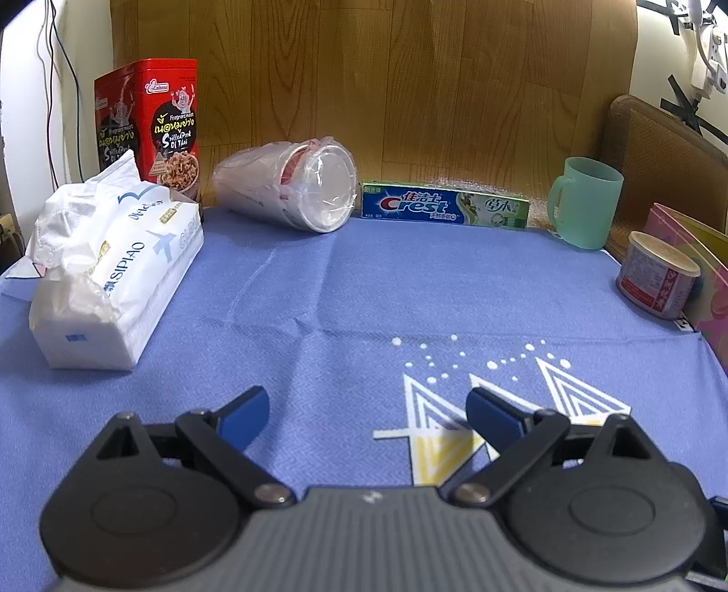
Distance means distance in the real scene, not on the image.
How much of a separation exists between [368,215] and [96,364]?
0.30m

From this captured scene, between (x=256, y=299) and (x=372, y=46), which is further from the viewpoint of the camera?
(x=372, y=46)

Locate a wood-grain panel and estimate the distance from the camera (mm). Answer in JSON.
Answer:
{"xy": [451, 91], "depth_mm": 354}

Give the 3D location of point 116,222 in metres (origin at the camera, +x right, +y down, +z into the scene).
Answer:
(-0.170, -0.061, 0.172)

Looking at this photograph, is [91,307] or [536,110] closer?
[91,307]

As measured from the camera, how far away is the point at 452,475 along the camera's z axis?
0.13 m

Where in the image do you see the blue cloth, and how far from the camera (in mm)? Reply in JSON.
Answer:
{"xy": [364, 283], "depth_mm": 245}

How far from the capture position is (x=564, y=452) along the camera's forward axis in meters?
0.08

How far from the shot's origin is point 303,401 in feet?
0.51

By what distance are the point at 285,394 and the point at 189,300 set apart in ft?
0.37

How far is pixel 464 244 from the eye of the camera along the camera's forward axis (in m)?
0.32

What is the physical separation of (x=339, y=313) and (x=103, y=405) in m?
0.15

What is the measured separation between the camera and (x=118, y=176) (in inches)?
7.20

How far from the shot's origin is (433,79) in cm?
34.5

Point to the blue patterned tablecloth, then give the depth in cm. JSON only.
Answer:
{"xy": [409, 291], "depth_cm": 23.9}

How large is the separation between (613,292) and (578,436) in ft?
0.83

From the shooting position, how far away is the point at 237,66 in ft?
1.08

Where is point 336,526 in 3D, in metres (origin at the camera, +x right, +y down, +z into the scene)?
(-0.006, 0.038, 0.052)

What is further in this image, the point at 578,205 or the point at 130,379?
the point at 578,205

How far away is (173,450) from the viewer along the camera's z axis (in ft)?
0.27

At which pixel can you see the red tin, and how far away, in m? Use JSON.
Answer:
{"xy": [150, 122], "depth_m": 0.220}
